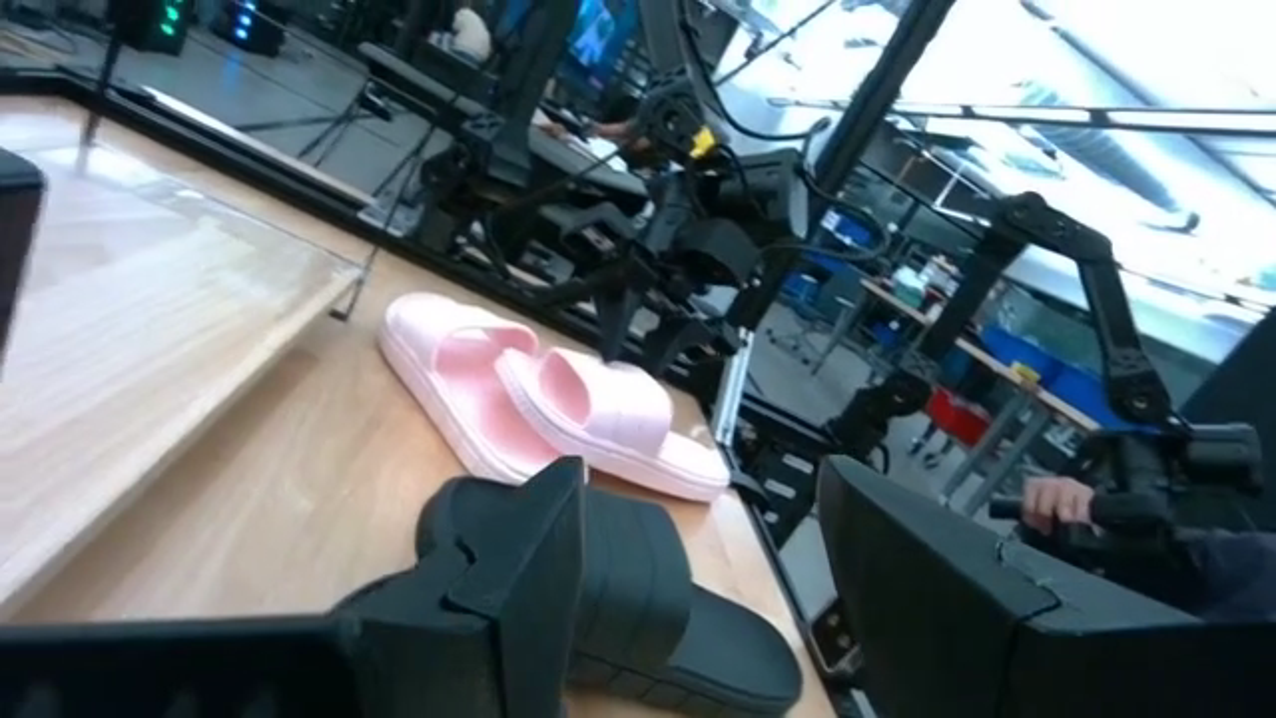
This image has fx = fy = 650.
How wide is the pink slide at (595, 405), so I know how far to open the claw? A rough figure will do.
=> Around 8 centimeters.
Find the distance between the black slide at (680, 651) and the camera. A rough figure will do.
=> Around 32 centimeters.
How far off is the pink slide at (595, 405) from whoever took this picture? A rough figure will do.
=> Around 45 centimeters.
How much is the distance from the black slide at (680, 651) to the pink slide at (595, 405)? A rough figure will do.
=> Around 18 centimeters.
